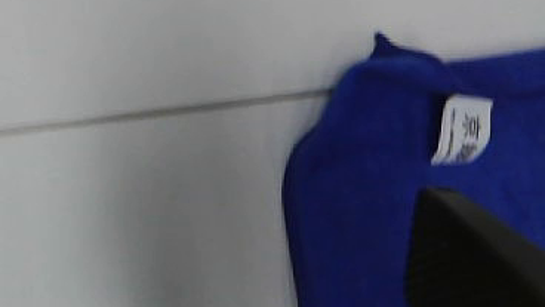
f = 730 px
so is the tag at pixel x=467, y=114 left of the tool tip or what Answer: no
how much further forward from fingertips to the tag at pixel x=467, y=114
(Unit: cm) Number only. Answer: 19.1
